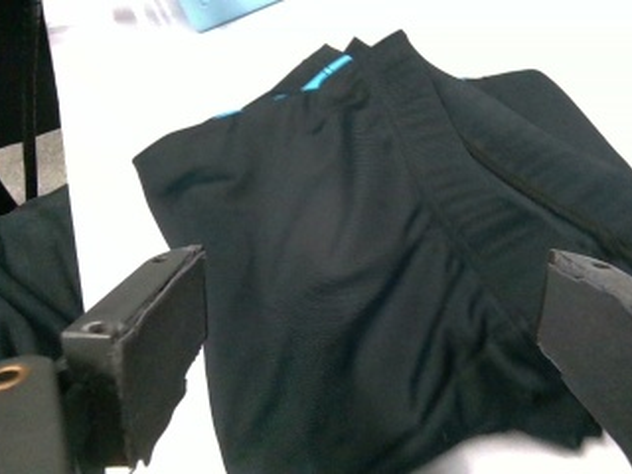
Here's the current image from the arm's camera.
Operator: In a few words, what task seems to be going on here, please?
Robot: Handling or folding dark fabric
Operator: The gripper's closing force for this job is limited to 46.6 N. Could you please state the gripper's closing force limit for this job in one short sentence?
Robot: The closing force limit is 46.6 N.
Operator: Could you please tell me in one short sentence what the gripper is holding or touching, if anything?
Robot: The gripper does not appear to be holding anything.
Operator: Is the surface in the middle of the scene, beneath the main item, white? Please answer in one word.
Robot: Yes
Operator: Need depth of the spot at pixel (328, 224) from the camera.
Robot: 0.184 meters
